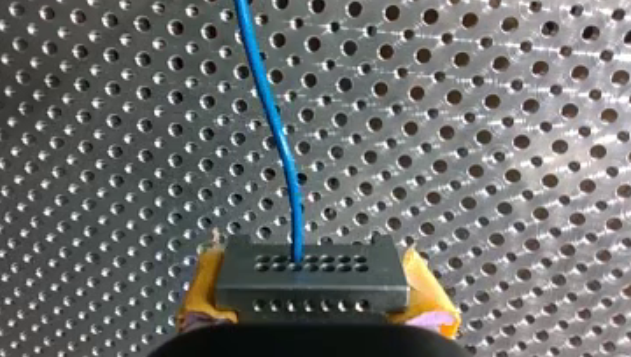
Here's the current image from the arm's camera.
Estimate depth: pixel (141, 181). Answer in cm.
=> That's 33.9 cm.
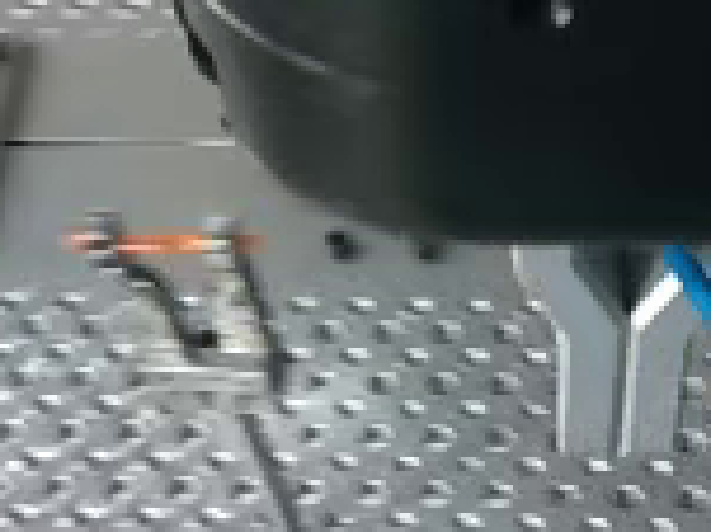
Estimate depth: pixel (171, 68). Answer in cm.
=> That's 56.2 cm.
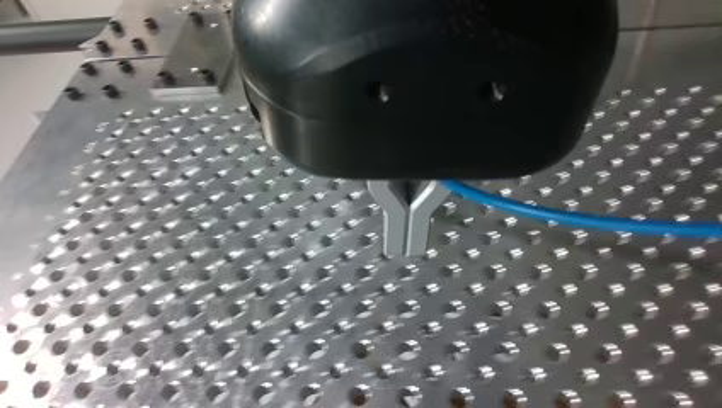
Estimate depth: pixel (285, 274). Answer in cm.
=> That's 25.5 cm.
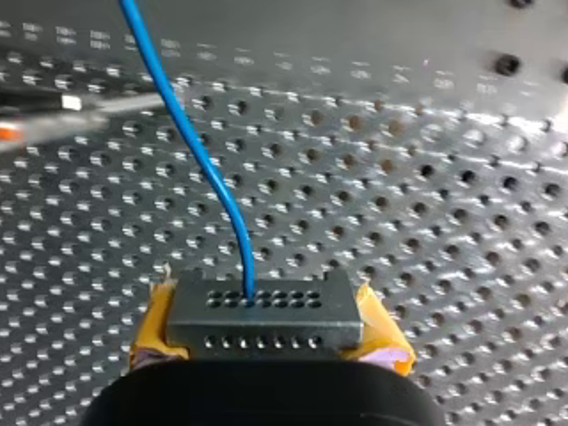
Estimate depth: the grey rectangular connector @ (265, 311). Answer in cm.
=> That's 11.4 cm.
